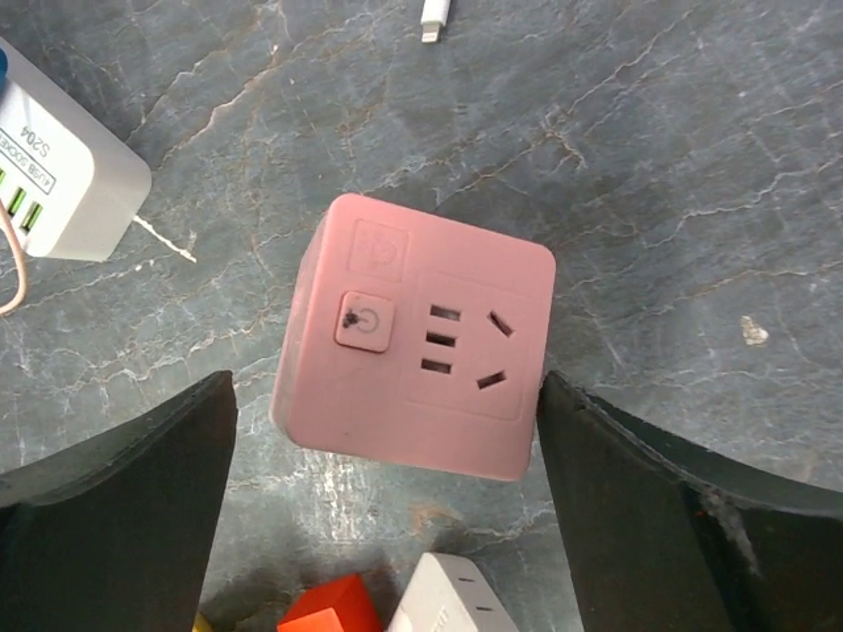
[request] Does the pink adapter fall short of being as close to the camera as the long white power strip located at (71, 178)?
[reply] No
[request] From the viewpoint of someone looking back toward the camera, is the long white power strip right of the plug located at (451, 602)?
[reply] Yes
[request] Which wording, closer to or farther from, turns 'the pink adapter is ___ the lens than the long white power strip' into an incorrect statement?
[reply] Farther from
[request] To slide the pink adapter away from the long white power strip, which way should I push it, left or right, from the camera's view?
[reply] Right
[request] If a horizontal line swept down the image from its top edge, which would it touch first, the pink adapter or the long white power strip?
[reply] The long white power strip
